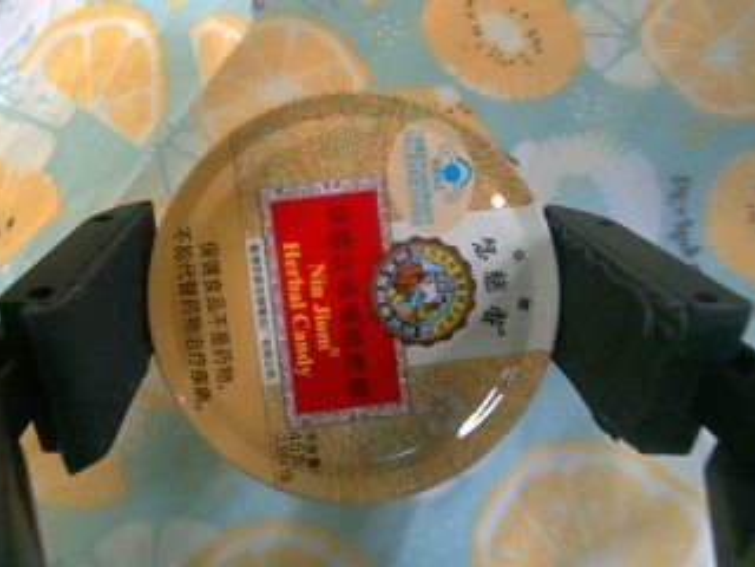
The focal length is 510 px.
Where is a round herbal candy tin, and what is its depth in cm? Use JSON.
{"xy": [355, 282], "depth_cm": 8.1}
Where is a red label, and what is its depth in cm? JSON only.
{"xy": [326, 225], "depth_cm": 8.0}
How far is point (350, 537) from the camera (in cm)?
10.8
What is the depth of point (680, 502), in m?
0.113
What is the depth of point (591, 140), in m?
0.139
